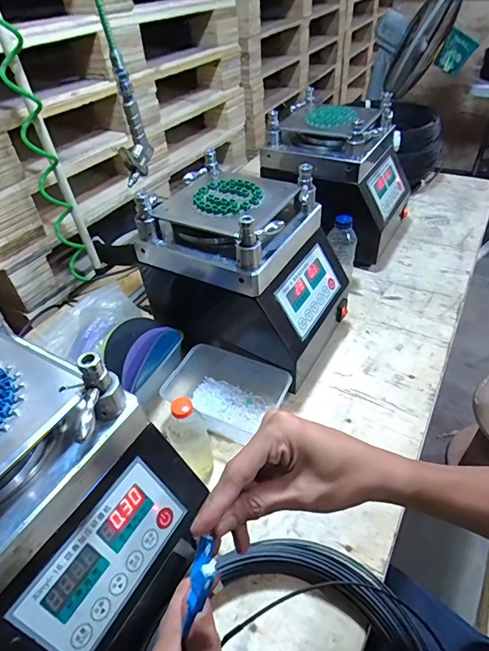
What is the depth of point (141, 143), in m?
0.605
